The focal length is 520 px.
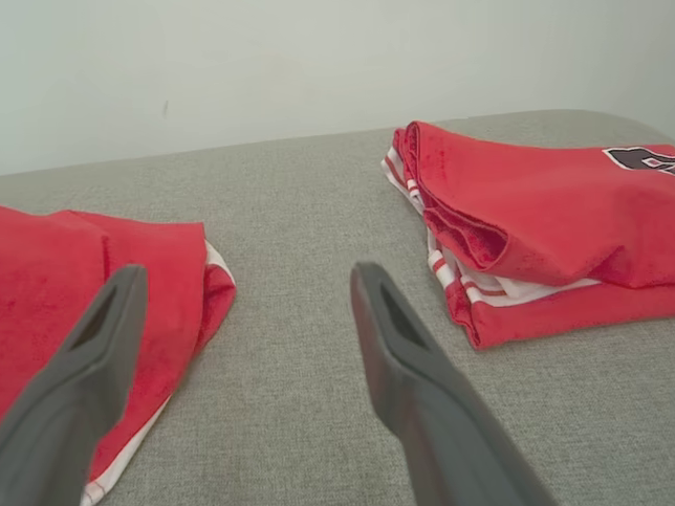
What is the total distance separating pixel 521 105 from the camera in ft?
2.228

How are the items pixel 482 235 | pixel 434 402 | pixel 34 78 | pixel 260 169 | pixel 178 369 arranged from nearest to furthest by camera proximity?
pixel 434 402
pixel 178 369
pixel 482 235
pixel 260 169
pixel 34 78

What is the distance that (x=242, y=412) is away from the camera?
0.225m

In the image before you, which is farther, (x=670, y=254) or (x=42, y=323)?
(x=670, y=254)

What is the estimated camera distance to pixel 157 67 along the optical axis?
596 mm

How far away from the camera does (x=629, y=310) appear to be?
26.6 cm

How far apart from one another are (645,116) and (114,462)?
0.743m

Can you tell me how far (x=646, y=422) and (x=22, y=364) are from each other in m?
0.251

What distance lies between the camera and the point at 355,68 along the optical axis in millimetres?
628

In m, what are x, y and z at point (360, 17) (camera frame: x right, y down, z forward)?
(0.024, -0.269, 0.599)

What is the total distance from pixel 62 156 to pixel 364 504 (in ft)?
2.015

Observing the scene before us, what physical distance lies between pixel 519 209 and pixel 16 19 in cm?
58.3

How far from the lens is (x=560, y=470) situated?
20.8 cm

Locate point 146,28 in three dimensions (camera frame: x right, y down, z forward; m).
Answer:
(-0.220, -0.260, 0.572)

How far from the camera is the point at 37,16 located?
547 mm

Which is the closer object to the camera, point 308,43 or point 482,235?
point 482,235

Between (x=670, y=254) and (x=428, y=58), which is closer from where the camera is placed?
(x=670, y=254)

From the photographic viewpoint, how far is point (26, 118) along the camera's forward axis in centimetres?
60.4

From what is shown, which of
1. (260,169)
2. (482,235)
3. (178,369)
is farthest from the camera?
(260,169)

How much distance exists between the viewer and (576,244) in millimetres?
259

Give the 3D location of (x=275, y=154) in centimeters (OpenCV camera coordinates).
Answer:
(-5.6, -8.9, 45.7)

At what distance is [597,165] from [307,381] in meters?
0.254

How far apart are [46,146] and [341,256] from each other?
0.510 meters
